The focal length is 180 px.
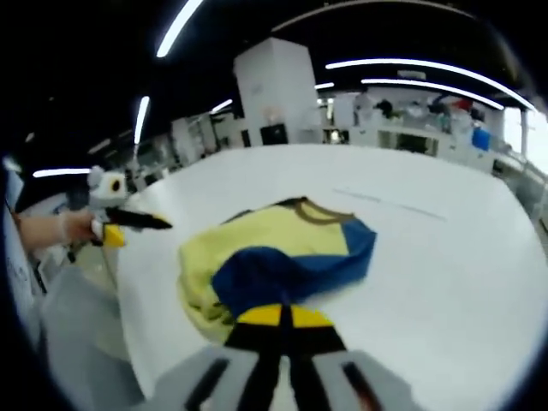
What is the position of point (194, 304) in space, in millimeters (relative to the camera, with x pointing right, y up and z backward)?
(-116, -112, -201)

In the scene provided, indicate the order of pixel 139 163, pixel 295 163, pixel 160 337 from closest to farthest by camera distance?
1. pixel 160 337
2. pixel 295 163
3. pixel 139 163

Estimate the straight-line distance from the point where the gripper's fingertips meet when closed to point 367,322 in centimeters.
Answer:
11.4

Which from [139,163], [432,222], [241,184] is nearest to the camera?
[432,222]

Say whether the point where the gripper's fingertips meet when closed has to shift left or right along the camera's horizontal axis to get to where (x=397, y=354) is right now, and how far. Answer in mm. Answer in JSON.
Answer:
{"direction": "right", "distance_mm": 111}

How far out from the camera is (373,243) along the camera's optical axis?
0.259 meters

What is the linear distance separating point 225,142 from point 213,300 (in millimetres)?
5681

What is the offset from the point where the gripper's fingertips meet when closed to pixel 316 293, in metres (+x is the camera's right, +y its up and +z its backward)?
(0.032, -0.037, -0.083)

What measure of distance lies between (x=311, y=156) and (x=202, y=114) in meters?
5.501

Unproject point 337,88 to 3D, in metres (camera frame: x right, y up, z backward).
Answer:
(1.747, 4.114, -4.313)

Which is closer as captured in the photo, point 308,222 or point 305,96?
point 308,222

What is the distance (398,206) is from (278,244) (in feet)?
0.919

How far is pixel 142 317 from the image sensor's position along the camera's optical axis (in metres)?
0.203

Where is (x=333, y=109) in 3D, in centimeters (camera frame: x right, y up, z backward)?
(70.5, 151.7, -204.5)

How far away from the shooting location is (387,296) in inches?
7.29

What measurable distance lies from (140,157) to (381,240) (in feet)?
20.139

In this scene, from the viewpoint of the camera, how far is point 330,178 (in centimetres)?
53.8

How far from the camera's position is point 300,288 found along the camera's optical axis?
200mm

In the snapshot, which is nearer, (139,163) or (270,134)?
(270,134)

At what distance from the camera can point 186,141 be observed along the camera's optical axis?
4.667 m

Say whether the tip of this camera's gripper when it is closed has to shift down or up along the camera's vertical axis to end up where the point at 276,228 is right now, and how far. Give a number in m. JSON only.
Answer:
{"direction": "up", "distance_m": 0.040}

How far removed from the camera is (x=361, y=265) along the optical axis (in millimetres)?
217

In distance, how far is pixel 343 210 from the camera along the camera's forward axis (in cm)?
37.3

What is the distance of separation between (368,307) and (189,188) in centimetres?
84.6

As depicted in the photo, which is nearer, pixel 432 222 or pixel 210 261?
pixel 210 261

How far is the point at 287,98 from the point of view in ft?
7.804

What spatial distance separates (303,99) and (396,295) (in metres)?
3.240
